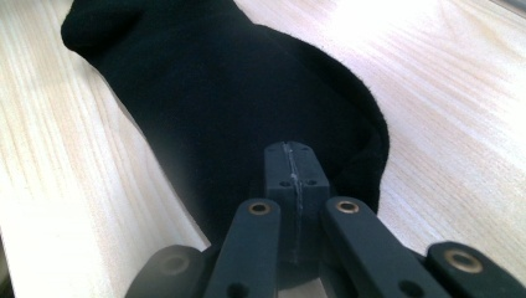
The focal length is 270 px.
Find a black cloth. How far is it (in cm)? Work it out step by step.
Location: (227, 90)
Edge pixels: (157, 156), (307, 44)
Apparent size = √((307 − 157)² + (156 − 44)²) = 187 px
Real size ≈ 9.0 cm
Distance = focal length × real size ÷ apparent size = 270 × 9.0 ÷ 187 = 13.0 cm
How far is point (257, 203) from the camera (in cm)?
6.8
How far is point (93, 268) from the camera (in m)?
0.103
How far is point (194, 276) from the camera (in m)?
0.052
